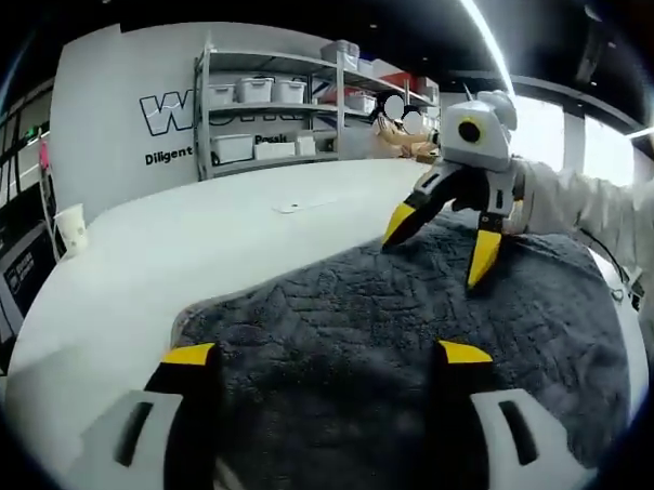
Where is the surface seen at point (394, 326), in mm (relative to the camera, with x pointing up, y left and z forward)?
(-50, -42, 131)

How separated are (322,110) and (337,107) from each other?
0.955 feet

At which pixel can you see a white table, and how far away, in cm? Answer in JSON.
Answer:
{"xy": [190, 268], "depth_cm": 20.0}

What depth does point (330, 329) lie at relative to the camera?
5.13 inches

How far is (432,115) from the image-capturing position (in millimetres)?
4085

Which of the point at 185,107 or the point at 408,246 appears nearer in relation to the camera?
the point at 408,246

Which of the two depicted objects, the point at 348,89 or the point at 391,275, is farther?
the point at 348,89

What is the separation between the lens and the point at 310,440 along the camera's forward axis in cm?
6.8

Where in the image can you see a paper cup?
(70, 227)

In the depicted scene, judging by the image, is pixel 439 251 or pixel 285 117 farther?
pixel 285 117

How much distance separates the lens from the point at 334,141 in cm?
292.1

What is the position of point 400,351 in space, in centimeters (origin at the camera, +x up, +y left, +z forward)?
(-5.9, -4.1, 11.3)

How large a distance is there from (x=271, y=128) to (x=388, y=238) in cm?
280.6

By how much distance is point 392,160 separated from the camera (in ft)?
4.202

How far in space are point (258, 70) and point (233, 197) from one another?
2.569 metres

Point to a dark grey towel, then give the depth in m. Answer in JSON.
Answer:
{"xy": [406, 344], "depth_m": 0.117}

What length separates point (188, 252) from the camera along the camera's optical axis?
23.2 cm

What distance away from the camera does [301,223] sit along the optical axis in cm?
30.7

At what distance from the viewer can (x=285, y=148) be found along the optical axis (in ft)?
7.761

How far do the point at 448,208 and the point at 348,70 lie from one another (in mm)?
2773
